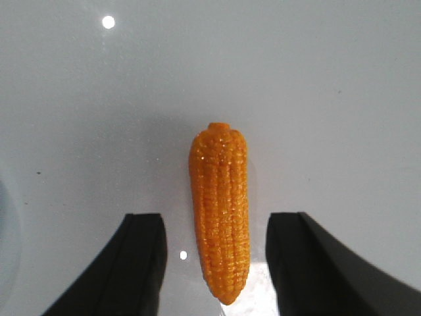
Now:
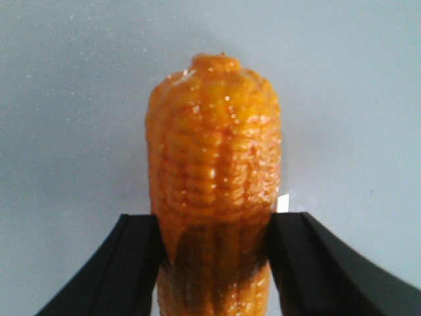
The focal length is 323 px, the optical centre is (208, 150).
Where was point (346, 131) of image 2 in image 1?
[284, 155]
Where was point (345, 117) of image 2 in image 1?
[283, 148]
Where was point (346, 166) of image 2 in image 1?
[285, 171]
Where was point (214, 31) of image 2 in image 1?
[222, 110]
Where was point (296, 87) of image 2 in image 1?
[259, 134]
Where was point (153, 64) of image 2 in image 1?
[196, 123]
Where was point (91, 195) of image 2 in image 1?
[163, 182]
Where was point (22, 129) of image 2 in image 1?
[136, 149]
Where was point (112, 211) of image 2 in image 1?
[173, 190]
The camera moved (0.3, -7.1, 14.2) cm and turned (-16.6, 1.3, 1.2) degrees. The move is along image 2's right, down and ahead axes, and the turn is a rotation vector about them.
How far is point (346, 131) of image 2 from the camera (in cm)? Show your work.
In image 1: (284, 155)
Lens distortion: small
Without the rotation = (284, 155) rotated by (16.6, -1.3, -1.2) degrees = (278, 58)
Disparity in y = 58 - 131 = -73 px
Pixels from centre = 58 - 150 = -92 px
Depth = (focal length * move down - pixels from centre * move ahead) / disparity = (323 * (-7.1) - (-92) * 14.2) / (-73) = (-2293.3 - (-1306.4)) / (-73) = -986.9 / (-73) = 13.5 cm
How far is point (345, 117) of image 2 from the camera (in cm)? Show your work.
In image 1: (283, 148)
Lens distortion: small
Without the rotation = (283, 148) rotated by (16.6, -1.3, -1.2) degrees = (277, 50)
Disparity in x = 277 - 345 = -68 px
Pixels from centre = 277 - 208 = 69 px
Depth = (focal length * move right - pixels from centre * move ahead) / disparity = (323 * 0.3 - 69 * 14.2) / (-68) = (96.9 - 979.8) / (-68) = -882.9 / (-68) = 13.0 cm
